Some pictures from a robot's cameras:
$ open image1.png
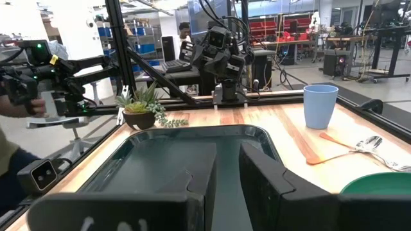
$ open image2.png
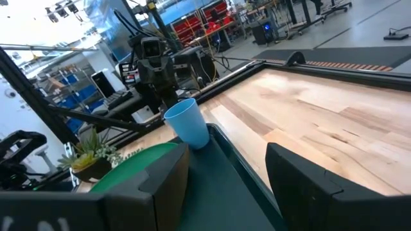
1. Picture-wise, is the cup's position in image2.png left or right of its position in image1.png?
Left
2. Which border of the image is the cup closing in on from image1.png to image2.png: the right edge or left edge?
Left edge
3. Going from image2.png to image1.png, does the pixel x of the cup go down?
No
